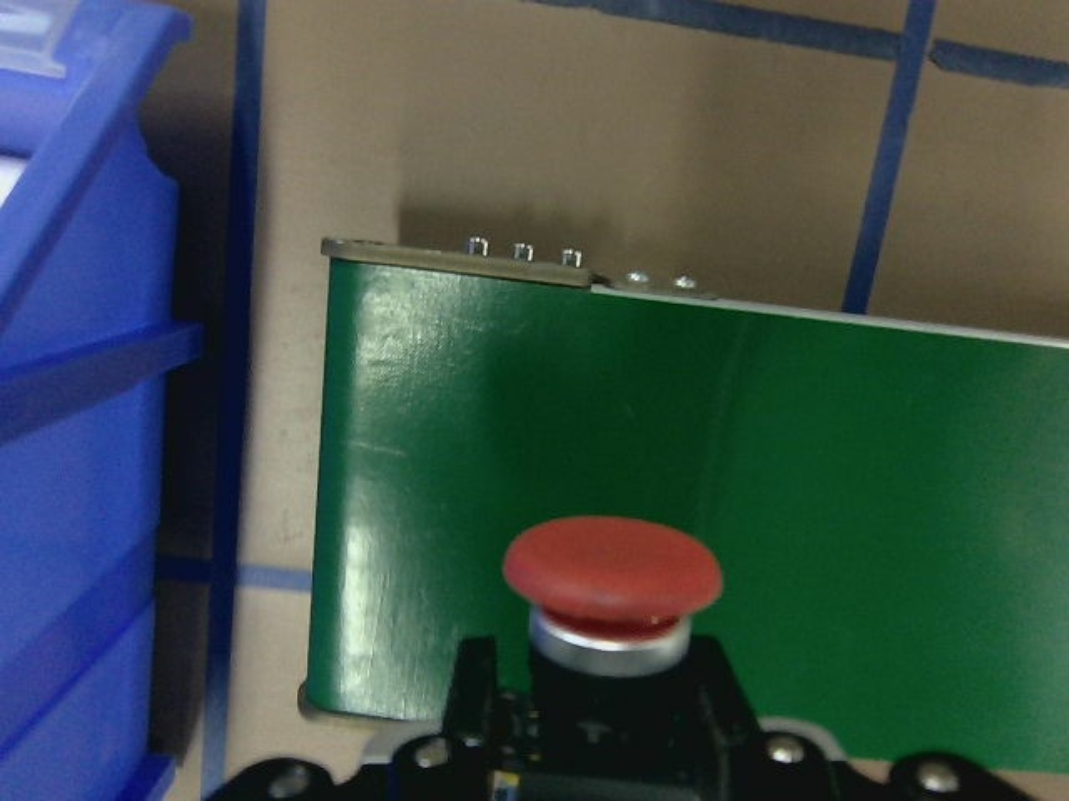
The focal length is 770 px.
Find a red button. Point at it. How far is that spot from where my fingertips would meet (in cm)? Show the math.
Where the fingertips would meet: at (598, 681), depth ≈ 16.0 cm
Red button: at (625, 571), depth ≈ 14.5 cm
Ahead = object depth − fingertip depth = 14.5 − 16.0 = -1.5 cm
Right of the fingertips ≈ 0.4 cm
Down from the fingertips ≈ -2.6 cm
Total distance = √(ahead² + right² + down²) = √((-1.5)² + 0.4² + (-2.6)²) = 3.0 cm
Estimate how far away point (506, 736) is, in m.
0.121
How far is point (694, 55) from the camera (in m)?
0.284
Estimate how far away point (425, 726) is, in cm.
11.7
